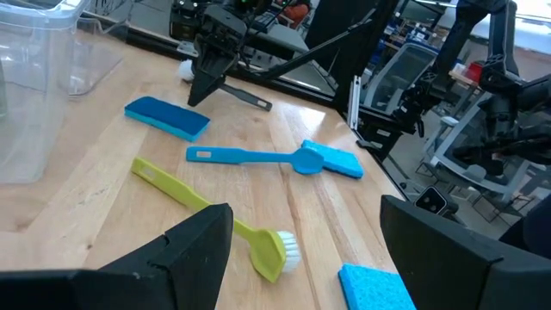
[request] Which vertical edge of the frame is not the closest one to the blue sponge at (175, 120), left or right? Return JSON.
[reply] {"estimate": "right"}
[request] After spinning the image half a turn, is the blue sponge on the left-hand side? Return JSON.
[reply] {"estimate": "no"}
